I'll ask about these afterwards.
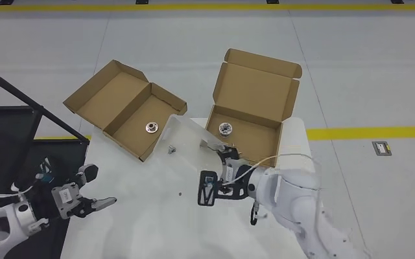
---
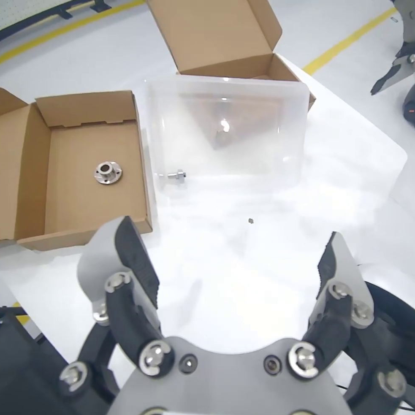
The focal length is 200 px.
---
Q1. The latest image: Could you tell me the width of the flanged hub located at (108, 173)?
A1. 56 mm.

